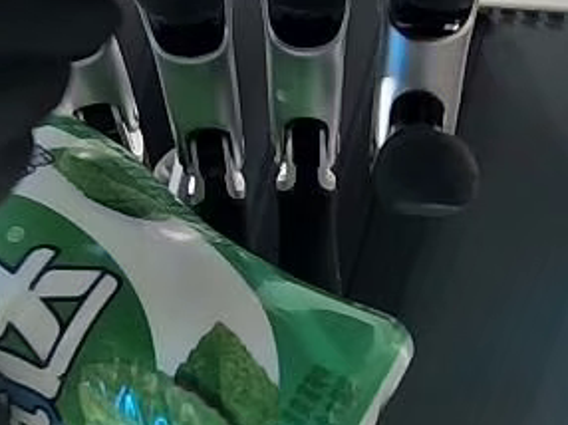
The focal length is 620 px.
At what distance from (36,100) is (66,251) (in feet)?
0.102

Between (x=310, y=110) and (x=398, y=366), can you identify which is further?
(x=310, y=110)

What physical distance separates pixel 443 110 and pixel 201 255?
6.4cm

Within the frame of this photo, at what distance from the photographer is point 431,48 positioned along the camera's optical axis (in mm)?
118

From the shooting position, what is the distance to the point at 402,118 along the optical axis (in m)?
0.130

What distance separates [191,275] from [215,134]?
0.195 ft

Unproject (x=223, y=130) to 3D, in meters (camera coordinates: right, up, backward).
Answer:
(-0.014, 0.019, -0.145)

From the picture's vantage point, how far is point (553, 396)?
1.683 ft

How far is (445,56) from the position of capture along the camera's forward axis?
0.121 metres

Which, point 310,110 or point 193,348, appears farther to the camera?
point 310,110

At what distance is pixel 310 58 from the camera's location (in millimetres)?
127

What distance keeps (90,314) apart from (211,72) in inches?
2.57

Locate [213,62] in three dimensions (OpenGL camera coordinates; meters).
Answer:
(-0.015, 0.032, -0.134)

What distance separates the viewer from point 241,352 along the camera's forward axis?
0.085m

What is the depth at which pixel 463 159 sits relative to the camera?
4.79 inches

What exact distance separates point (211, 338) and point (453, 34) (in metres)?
0.072

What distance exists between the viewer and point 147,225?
0.096 meters

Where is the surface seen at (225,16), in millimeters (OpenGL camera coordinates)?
(-12, 41, -134)

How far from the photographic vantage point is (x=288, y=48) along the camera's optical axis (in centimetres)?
12.5
